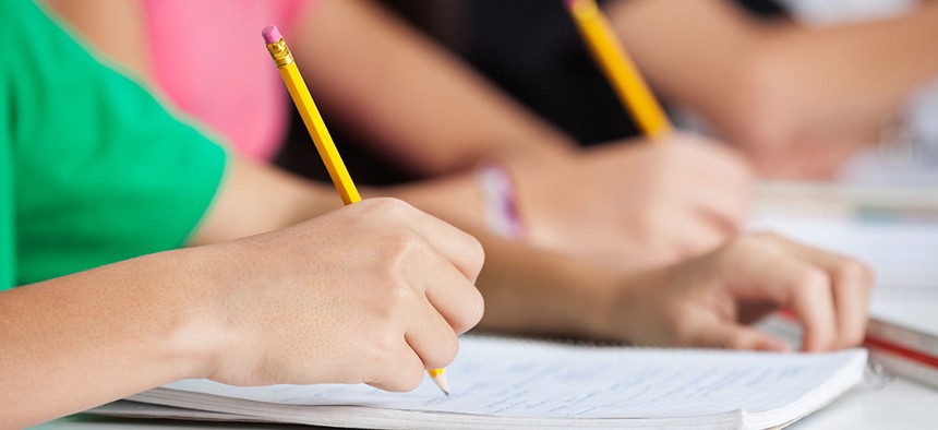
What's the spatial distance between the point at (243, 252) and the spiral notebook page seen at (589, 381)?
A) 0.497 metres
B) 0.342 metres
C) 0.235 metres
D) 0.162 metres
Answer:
D)
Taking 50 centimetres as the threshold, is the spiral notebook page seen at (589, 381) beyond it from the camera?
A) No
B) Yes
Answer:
B)
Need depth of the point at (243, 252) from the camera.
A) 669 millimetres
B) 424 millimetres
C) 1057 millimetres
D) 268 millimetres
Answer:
A)
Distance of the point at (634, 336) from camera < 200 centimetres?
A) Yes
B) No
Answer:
A)
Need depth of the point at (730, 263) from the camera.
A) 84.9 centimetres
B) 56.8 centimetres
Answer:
A)
